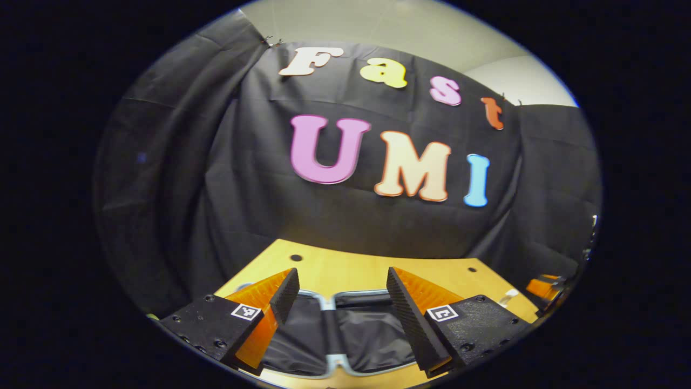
Prompt: Is the spot at (327,95) less than 130 centimetres out from the lens?
Response: yes

Prompt: In three-dimensional space, how far apart are the spot at (279,302) and the spot at (333,159)? Roughly is fine.
Response: 63 centimetres

Prompt: How far back from the lens is the spot at (242,145)? Roughly is fine.
Response: 64 centimetres

